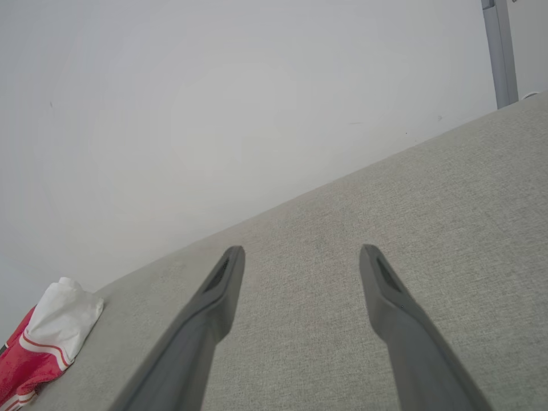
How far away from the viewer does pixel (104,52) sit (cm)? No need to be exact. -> 52 centimetres
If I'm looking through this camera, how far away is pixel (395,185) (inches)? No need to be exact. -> 13 inches
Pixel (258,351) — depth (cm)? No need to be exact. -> 25 centimetres
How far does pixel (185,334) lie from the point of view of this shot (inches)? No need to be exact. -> 3 inches
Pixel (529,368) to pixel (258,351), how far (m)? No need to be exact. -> 0.19 metres
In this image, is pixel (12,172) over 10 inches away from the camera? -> yes
